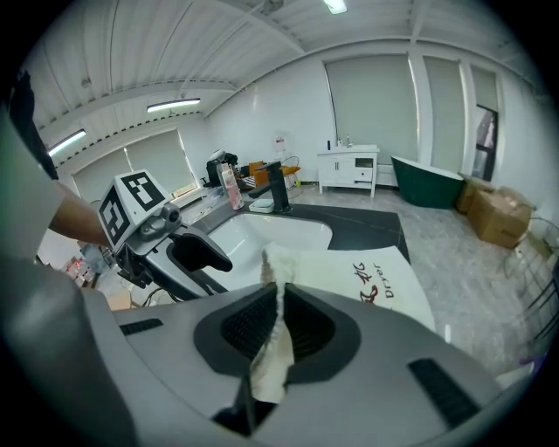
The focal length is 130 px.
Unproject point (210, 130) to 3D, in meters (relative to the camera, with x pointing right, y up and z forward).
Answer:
(-2.463, 3.130, 3.685)

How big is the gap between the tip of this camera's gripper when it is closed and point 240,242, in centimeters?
44.1

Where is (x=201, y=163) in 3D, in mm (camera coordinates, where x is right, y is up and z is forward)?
(-2752, 1978, 3907)

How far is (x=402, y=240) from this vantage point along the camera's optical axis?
25.2cm

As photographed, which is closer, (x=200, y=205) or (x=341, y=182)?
(x=341, y=182)

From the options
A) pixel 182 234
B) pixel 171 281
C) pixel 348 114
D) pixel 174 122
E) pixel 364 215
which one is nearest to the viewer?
pixel 171 281

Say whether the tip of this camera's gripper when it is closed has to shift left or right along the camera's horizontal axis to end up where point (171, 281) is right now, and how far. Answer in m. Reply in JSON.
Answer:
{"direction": "left", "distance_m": 0.113}

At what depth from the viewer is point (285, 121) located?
2.43 metres

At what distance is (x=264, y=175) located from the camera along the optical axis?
3045 mm

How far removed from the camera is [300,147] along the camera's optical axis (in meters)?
2.57

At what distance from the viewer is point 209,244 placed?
198 mm

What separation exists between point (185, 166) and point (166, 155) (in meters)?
0.71

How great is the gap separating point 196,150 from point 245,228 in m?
4.77

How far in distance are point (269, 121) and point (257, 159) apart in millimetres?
1039

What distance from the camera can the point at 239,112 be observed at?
2.80m

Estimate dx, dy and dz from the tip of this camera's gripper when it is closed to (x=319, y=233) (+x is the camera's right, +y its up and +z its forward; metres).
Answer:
(0.119, 0.017, 0.275)

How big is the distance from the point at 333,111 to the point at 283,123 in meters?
1.07

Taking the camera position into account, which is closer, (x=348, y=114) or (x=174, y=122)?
(x=348, y=114)

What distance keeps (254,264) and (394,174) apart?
106.05 inches

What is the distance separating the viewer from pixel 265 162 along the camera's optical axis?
327.7 cm

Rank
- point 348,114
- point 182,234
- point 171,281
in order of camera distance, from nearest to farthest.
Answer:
point 171,281 → point 182,234 → point 348,114

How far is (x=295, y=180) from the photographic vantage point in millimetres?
2980

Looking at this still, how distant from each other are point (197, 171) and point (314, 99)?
4.03 meters

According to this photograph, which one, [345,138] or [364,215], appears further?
[345,138]

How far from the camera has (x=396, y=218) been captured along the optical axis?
319mm

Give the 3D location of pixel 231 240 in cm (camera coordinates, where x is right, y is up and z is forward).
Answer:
(-20.3, -7.7, 50.7)
